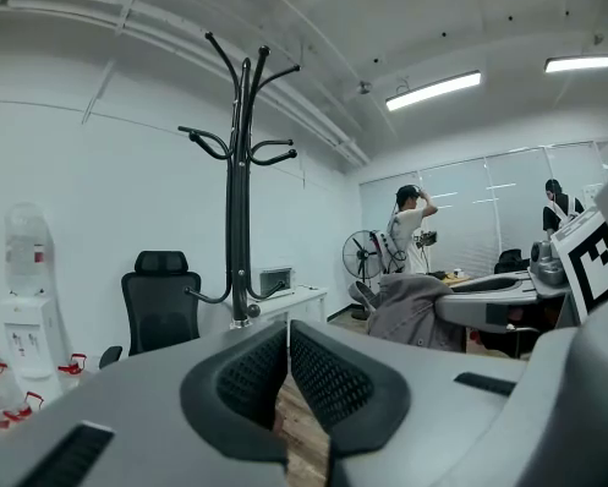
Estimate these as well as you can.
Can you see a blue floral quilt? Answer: Nope.
Give the pixel coordinates of any cap. Answer: (411,311)
what depth is the surface at (407,162) at Answer: Roughly 3.13 meters.
